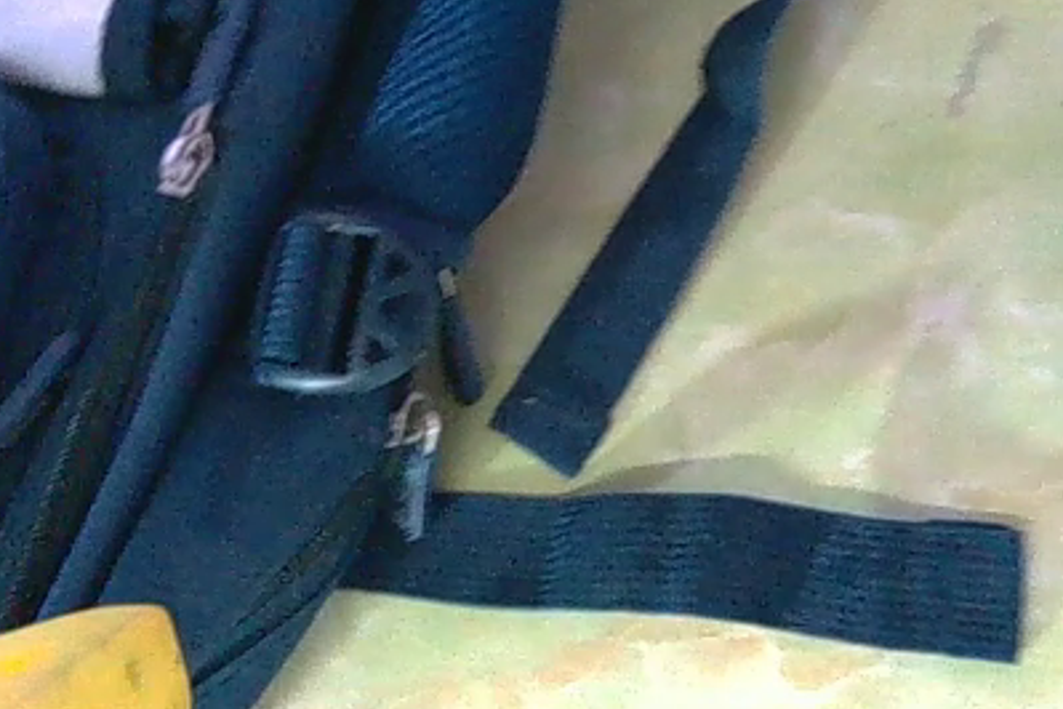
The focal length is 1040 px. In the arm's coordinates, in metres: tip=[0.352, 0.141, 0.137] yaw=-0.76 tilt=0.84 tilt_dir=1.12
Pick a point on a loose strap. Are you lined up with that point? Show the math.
Loose strap: at (712, 566)
Where the gripper would land if lowered vertically: (875, 627)
Gap right in the picture: about -0.029 m
Gap up in the picture: about 0.012 m
Picture right, in the arm's axes = (cos(yaw), sin(yaw)) = (cos(-0.76), sin(-0.76)) = (0.725, -0.689)
Picture up, in the arm's axes = (-sin(yaw), cos(yaw)) = (0.689, 0.725)
Move = gap right * picture right + gap up * picture up = -0.029 * (0.725, -0.689) + 0.012 * (0.689, 0.725) = (-0.013, 0.029) m
Goal = tip + move = (0.352, 0.141) + (-0.013, 0.029) = (0.339, 0.170) m
Distance to move = sqrt((-0.013)^2 + 0.029^2) = 0.032 m
Lined up (within 0.02 m)? 0.032 >= 0.02, so no
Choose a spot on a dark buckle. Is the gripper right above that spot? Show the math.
Dark buckle: at (339, 315)
Where the gripper would land if lowered vertically: (875, 627)
Gap right in the picture: about -0.082 m
Gap up in the picture: about 0.056 m
Picture right, in the arm's axes = (cos(yaw), sin(yaw)) = (cos(-0.76), sin(-0.76)) = (0.725, -0.689)
Picture up, in the arm's axes = (-sin(yaw), cos(yaw)) = (0.689, 0.725)
Move = gap right * picture right + gap up * picture up = -0.082 * (0.725, -0.689) + 0.056 * (0.689, 0.725) = (-0.021, 0.097) m
Goal = tip + move = (0.352, 0.141) + (-0.021, 0.097) = (0.331, 0.238) m
Distance to move = sqrt((-0.021)^2 + 0.097^2) = 0.099 m
Lined up (within 0.02 m)? 0.099 >= 0.02, so no
